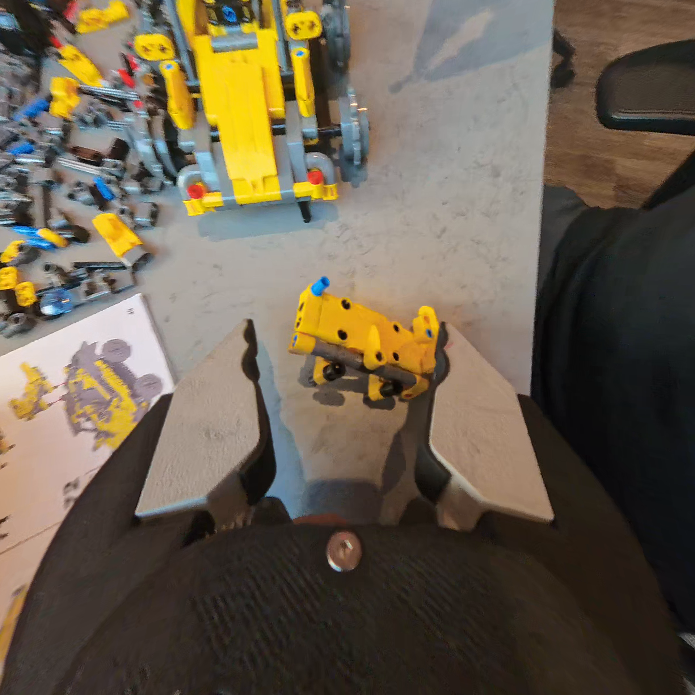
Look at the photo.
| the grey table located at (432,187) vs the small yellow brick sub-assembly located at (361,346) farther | grey table |
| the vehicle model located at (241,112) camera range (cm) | 14 |
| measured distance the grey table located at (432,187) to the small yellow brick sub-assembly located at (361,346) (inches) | 5 |
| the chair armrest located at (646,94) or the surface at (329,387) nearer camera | surface at (329,387) |
